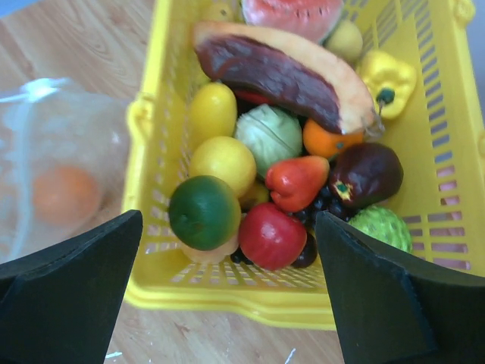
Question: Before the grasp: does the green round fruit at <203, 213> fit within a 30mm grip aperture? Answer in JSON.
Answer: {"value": false}

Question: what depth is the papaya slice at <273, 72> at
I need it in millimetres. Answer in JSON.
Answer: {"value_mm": 359}

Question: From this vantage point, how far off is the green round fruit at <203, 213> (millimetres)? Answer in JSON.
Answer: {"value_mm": 278}

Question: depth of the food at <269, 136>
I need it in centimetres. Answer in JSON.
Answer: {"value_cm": 36.6}

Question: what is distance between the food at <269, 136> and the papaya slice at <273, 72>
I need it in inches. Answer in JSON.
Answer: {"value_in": 3.0}

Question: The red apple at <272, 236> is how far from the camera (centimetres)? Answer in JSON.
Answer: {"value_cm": 33.5}

